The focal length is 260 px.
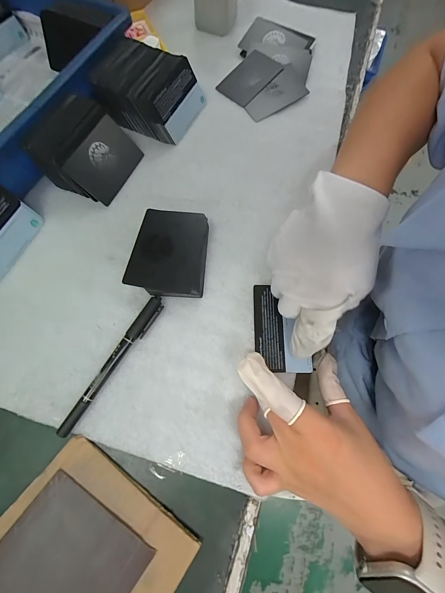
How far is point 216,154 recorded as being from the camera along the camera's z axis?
323 mm

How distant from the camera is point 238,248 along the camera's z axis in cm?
28.1

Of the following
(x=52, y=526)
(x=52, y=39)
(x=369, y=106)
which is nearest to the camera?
(x=52, y=526)

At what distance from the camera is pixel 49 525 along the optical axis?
0.191m

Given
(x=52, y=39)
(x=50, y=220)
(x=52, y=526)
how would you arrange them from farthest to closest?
(x=52, y=39) → (x=50, y=220) → (x=52, y=526)

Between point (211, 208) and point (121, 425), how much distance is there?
235 mm

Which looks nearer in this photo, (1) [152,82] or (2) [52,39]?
(1) [152,82]

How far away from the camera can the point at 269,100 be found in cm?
34.7

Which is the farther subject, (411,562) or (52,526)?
(52,526)

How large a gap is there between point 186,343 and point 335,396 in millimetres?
139

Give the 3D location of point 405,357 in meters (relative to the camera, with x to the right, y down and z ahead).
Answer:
(0.131, 0.044, 0.186)

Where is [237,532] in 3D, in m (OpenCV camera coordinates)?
(0.012, 0.183, 0.201)

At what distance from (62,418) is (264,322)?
0.647ft

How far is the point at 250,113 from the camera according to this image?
0.346 meters

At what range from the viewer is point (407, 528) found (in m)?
0.175

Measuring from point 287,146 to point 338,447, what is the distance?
12.99 inches

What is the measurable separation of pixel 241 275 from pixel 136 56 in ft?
0.938

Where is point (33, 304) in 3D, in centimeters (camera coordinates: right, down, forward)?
(-18.5, 0.8, 25.3)

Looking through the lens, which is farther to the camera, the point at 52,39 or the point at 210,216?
the point at 52,39

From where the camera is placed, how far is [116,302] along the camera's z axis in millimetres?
258

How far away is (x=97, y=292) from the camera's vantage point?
26.1 centimetres

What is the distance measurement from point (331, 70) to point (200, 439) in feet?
1.630

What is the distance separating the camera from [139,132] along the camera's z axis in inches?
12.91
